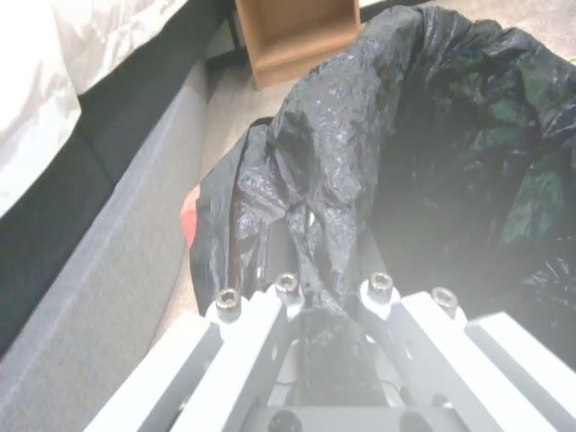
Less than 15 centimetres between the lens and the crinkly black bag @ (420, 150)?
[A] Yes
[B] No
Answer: [B] No
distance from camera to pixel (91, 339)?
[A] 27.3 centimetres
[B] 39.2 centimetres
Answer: [B] 39.2 centimetres
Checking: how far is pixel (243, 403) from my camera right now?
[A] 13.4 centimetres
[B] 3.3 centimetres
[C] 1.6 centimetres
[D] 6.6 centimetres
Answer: [D] 6.6 centimetres
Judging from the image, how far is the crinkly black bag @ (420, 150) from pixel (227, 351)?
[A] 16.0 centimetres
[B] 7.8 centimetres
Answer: [A] 16.0 centimetres
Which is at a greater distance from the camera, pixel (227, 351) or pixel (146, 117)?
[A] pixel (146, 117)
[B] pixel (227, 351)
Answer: [A] pixel (146, 117)
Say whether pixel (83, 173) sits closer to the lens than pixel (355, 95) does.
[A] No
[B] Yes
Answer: [A] No
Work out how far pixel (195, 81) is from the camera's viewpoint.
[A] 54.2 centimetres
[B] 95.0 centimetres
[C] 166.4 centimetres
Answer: [B] 95.0 centimetres
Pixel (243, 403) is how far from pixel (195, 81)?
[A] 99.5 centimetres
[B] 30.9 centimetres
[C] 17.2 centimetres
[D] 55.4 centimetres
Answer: [A] 99.5 centimetres
